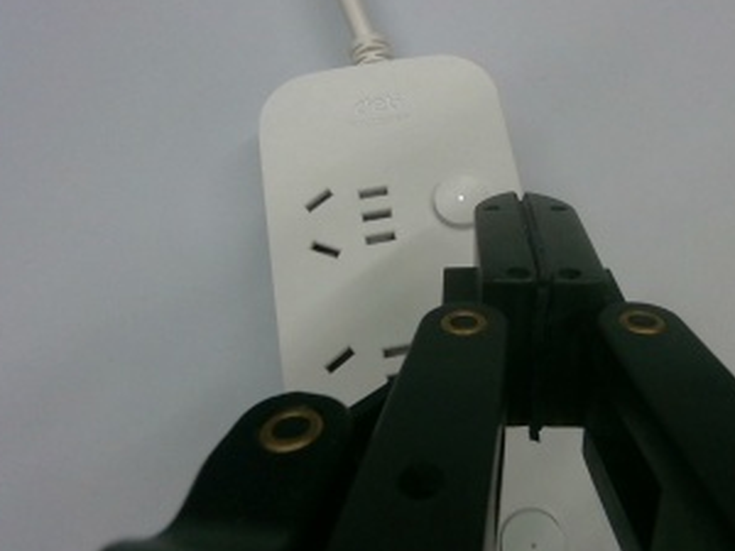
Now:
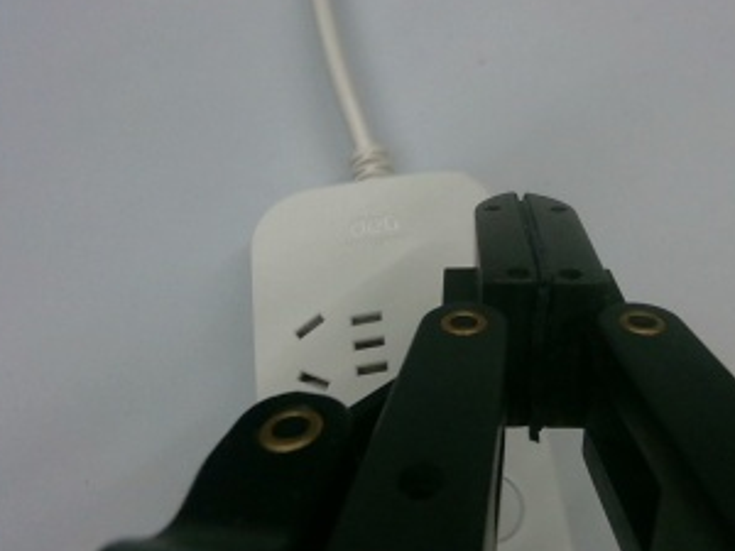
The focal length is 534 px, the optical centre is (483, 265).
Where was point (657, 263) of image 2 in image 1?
[655, 152]
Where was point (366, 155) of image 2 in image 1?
[366, 43]
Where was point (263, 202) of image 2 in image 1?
[264, 96]
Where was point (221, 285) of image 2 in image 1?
[228, 177]
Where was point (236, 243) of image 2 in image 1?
[240, 137]
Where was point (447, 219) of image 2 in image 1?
[450, 100]
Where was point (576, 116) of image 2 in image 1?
[576, 8]
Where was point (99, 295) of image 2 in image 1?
[107, 188]
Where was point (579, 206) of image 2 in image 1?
[579, 98]
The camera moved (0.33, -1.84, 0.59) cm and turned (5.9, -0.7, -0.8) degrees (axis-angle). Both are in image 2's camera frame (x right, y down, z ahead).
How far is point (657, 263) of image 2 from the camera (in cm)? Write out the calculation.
Same point in image 1: (655, 152)
Lens distortion: small
With the camera's turn undone = (655, 152) rotated by (-5.9, 0.7, 0.8) degrees = (661, 210)
Disparity in y = 210 − 263 = -53 px
Pixels from centre = 210 − 265 = -55 px
Depth = (focal length × move down − pixels from centre × move ahead) ÷ disparity = (534 × (-1.84) − (-55) × 0.59) ÷ (-53) = (-982.56 − (-32.45)) ÷ (-53) = -950.11 ÷ (-53) = 17.9 cm
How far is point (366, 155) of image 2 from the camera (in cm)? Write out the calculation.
Same point in image 1: (366, 43)
Lens distortion: small
With the camera's turn undone = (366, 43) rotated by (-5.9, 0.7, 0.8) degrees = (380, 104)
Disparity in y = 104 − 155 = -51 px
Pixels from centre = 104 − 265 = -161 px
Depth = (focal length × move down − pixels from centre × move ahead) ÷ disparity = (534 × (-1.84) − (-161) × 0.59) ÷ (-51) = (-982.56 − (-94.99)) ÷ (-51) = -887.57 ÷ (-51) = 17.4 cm
